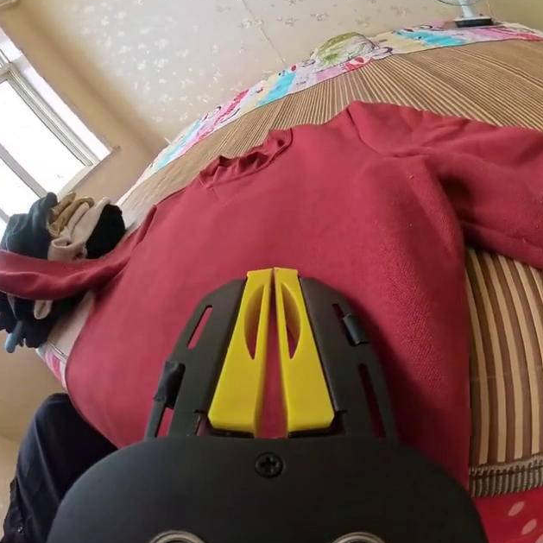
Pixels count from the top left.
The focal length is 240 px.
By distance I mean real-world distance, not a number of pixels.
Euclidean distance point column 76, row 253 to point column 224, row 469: 75 centimetres
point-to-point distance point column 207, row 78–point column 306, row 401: 216 centimetres
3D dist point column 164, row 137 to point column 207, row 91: 67 centimetres
